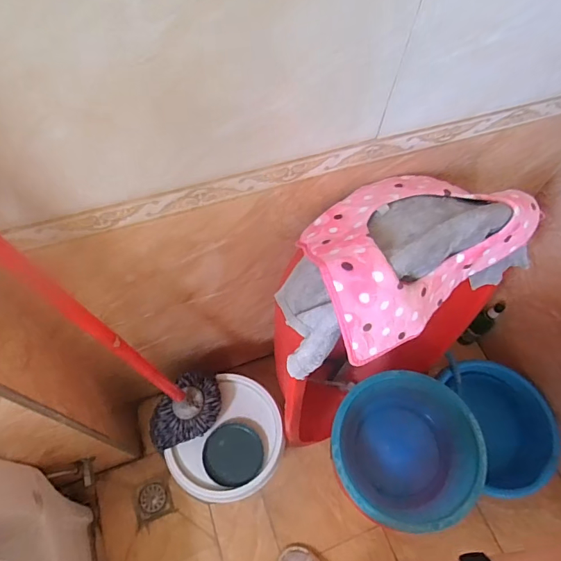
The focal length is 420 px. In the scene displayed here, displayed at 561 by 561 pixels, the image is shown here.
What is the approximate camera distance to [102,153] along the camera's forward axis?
1.698 feet

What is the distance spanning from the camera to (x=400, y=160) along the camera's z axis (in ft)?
2.517

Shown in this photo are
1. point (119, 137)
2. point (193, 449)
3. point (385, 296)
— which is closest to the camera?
point (119, 137)

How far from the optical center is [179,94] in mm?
486

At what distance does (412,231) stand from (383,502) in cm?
76.7

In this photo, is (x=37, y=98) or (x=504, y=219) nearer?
(x=37, y=98)

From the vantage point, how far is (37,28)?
37.9cm

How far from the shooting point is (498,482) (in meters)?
1.300

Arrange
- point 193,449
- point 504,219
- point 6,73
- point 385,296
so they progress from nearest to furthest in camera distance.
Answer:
1. point 6,73
2. point 385,296
3. point 504,219
4. point 193,449

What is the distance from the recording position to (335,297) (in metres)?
0.607

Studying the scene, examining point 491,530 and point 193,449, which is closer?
point 193,449

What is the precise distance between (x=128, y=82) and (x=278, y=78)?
0.180 m

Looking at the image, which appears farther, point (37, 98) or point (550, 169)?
point (550, 169)

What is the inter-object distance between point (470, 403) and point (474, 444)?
35.9cm

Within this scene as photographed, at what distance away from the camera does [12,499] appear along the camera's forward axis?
0.804 m

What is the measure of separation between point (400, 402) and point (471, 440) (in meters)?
0.184

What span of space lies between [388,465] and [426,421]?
0.154 m

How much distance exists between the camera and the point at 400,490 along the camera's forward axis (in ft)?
3.527

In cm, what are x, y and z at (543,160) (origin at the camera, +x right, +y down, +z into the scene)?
(63.9, -29.0, 101.8)

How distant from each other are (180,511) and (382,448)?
643 mm

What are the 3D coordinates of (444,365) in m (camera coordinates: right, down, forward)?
(0.538, 0.279, 1.376)

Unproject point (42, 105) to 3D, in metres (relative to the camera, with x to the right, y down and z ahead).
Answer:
(-0.250, -0.183, 0.441)

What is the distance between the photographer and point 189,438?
3.282 ft
